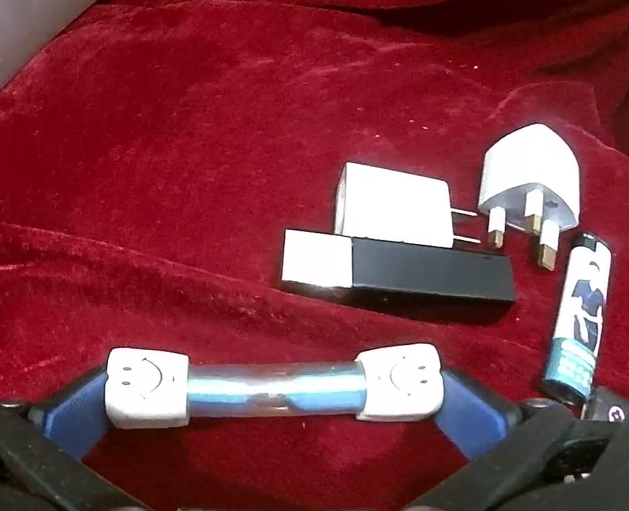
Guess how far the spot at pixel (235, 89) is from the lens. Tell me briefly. Approximately 211 millimeters.
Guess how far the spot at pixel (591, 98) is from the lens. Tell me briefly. Approximately 263 millimeters.
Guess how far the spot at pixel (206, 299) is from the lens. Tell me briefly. Approximately 151 millimeters.
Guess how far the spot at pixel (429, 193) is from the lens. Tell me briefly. Approximately 179 millimeters.
